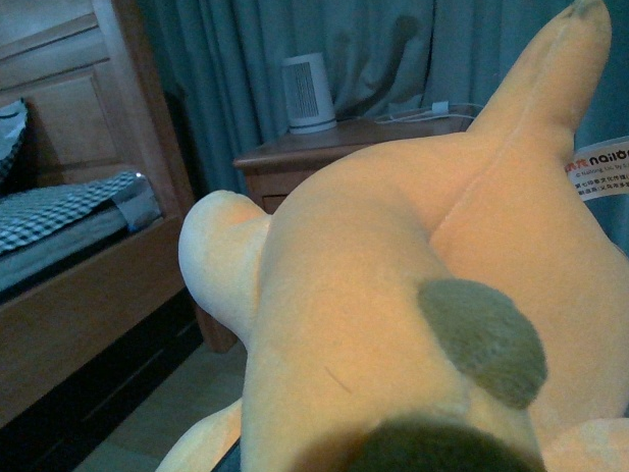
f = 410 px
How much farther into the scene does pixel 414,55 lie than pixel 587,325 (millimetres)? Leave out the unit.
855
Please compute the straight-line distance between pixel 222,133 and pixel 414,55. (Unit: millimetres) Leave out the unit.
589
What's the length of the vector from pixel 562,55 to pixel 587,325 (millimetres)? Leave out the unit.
101
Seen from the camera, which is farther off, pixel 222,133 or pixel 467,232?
pixel 222,133
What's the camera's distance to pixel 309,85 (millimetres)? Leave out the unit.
991
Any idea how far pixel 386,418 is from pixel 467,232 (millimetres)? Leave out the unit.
65
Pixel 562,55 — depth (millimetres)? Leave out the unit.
151
